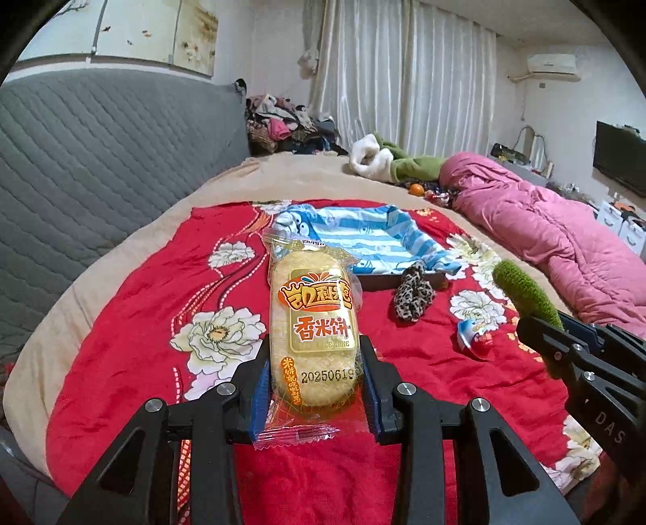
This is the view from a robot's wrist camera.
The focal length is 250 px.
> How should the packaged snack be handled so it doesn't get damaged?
Grip it gently by its sides so the contents don't get crushed.
> So how far away from us is pixel (468,101) in this picture (centimetres)? Round it.
204
> Guess how far the yellow rice-cracker packet located at (314,323) is from the lens. Answer in centimetres. Round it.
10
> From the viewpoint of this shot, is the red flowered blanket located at (137,323) under 20 cm away?
nope
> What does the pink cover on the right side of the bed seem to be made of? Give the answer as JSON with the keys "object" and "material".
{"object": "pink cover", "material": "fabric"}
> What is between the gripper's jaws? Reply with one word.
Snack
